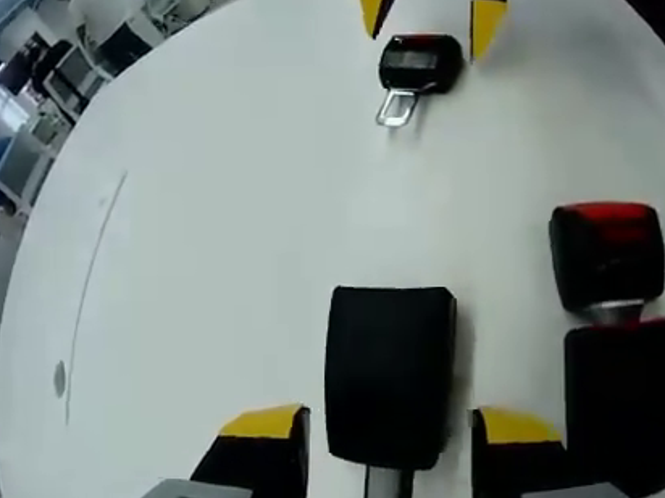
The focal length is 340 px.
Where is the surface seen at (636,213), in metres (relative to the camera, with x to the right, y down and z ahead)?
(0.122, -0.014, 0.097)

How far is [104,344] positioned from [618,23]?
21.17 inches

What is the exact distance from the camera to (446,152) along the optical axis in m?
0.18

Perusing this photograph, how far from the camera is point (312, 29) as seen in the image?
12.20 inches

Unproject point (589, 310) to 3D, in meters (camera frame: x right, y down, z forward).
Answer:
(0.113, 0.029, 0.119)

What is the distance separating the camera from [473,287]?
0.488ft

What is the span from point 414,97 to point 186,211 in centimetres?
19.3

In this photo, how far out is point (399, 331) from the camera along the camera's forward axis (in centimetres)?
12.7

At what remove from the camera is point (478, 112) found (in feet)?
0.61

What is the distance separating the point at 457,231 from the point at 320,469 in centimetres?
13.9

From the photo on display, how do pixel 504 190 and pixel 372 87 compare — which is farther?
pixel 372 87

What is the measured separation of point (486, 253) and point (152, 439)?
248mm

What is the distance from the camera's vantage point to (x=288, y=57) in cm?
30.0

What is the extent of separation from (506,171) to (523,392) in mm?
114

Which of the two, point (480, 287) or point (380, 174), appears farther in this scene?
point (380, 174)

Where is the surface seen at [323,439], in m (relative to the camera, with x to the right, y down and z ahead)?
(-0.007, 0.093, 0.149)

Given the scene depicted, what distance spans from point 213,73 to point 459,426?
0.42 metres

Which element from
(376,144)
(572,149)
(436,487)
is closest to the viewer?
(436,487)

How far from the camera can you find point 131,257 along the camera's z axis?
274 mm

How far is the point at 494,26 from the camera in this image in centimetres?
16.0

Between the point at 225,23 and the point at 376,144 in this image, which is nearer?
the point at 376,144

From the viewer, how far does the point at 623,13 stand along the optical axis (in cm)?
16.8

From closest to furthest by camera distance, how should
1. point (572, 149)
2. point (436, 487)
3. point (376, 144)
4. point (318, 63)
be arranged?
point (436, 487), point (572, 149), point (376, 144), point (318, 63)
